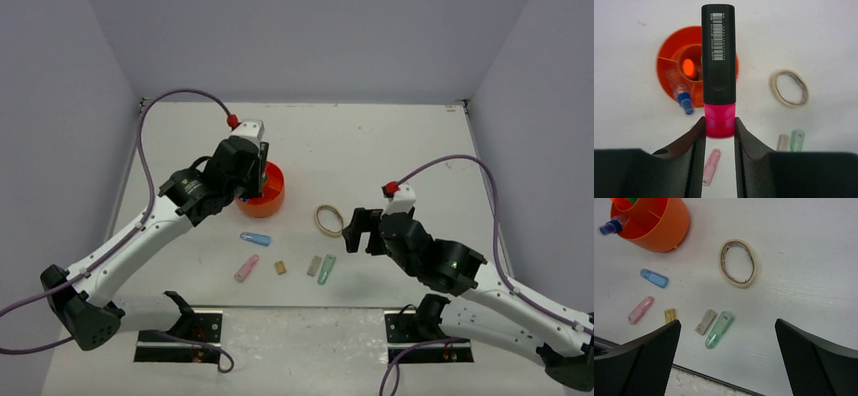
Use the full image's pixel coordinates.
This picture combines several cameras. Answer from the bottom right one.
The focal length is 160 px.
Question: How should I move, left or right, to get my gripper in line with the green capsule located at 720,329?
Answer: left

Question: Left of the end effector or right of it, where's the tan block located at 670,315?
Answer: left

Question: How much space is there between your fingertips and the pink capsule located at 640,309? Use inches. Leave out the unit.
Answer: 12.8

Question: Determine whether the blue capsule located at 654,278 is within 6in of the end-effector fingertips. (Y/N)
Answer: N

Question: Tell me the gap between the fingertips and the grey block located at 706,322. Use inches. Leave out the unit.
Answer: 7.9

